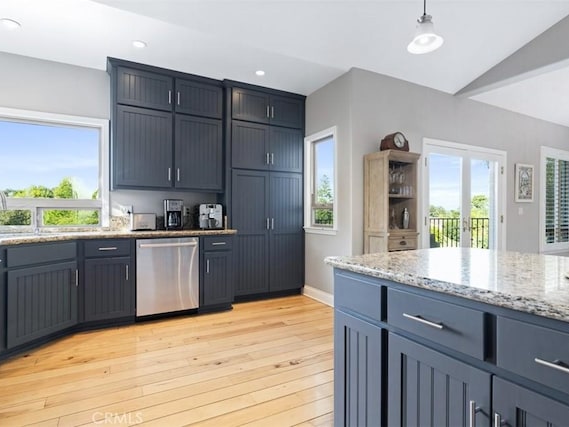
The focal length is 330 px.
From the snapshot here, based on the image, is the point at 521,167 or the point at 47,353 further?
the point at 521,167

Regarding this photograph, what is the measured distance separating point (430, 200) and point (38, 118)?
4.68 meters

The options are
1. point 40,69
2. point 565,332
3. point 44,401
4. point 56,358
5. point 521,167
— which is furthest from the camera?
point 521,167

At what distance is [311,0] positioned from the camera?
2851 mm

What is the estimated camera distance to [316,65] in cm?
361

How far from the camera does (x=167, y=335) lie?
9.90ft

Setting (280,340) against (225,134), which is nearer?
(280,340)

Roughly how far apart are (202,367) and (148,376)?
37cm

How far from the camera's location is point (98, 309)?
10.2 ft

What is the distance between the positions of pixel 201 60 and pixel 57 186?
211 cm

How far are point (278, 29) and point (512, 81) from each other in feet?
10.0

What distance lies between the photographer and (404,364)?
122 centimetres

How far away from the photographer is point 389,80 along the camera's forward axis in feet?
12.9

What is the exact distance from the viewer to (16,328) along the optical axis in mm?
2487

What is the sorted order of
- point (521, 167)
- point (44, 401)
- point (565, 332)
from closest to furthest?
point (565, 332)
point (44, 401)
point (521, 167)

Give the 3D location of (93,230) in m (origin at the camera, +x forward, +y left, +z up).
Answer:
(3.65, 2.15, -0.19)

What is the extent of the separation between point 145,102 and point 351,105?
90.8 inches

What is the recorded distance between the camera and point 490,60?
4063 millimetres

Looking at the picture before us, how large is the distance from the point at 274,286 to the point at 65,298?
91.1 inches

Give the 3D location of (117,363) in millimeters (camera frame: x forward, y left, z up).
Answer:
(2459, 1268, -1139)

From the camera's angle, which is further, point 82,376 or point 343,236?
point 343,236

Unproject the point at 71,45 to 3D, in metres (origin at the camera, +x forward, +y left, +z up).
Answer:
(3.18, 2.09, 1.65)

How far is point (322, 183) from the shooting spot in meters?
4.35
